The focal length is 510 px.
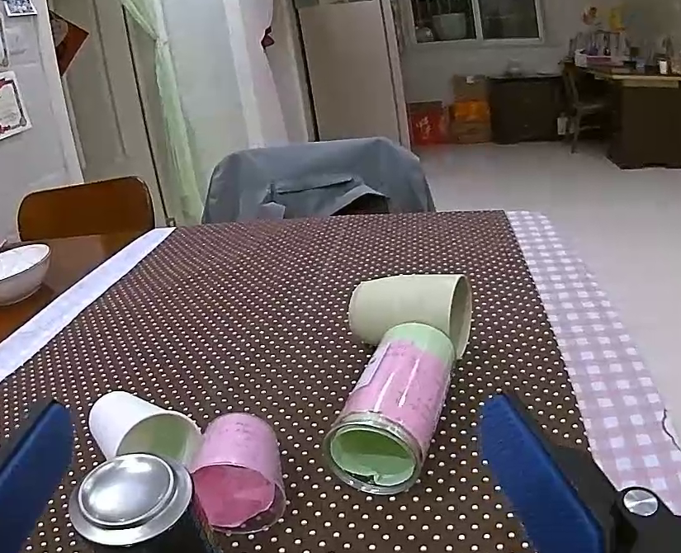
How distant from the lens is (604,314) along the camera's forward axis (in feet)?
1.644

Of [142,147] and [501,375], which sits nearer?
[501,375]

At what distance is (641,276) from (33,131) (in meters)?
2.439

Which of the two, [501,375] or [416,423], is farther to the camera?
[501,375]

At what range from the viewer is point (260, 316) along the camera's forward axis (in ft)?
1.948

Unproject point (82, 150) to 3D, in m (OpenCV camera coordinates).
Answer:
(-1.340, -0.661, 2.364)

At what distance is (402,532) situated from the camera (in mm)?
302

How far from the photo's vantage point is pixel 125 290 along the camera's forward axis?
703 mm

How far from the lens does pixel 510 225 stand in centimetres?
76.1

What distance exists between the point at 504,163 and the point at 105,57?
2965mm

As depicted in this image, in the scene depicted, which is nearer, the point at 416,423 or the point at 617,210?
the point at 416,423

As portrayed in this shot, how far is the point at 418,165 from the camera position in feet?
3.529

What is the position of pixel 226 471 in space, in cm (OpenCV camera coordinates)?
(-6.8, 12.2, 29.5)

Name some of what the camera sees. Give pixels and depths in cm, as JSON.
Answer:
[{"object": "tall pink-and-green cup", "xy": [390, 407], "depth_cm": 32.4}, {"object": "white paper cup", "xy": [141, 427], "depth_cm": 32.5}, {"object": "short pink cup", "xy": [238, 481], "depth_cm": 29.8}, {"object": "pale green cup", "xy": [409, 304], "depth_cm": 44.6}]

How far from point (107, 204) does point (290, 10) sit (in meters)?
2.989

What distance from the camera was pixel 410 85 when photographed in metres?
4.767

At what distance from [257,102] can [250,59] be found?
0.747ft

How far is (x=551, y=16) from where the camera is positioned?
4164 millimetres
